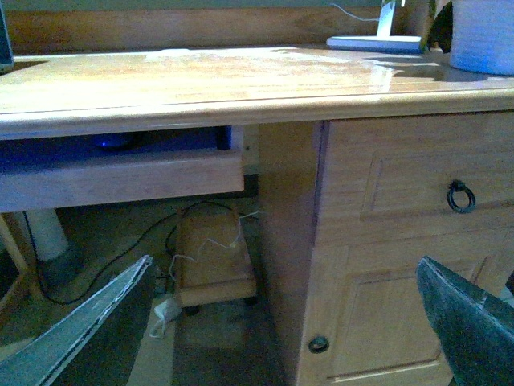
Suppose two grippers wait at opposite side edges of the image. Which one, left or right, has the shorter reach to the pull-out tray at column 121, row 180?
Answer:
left
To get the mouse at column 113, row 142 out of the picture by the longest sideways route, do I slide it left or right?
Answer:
right
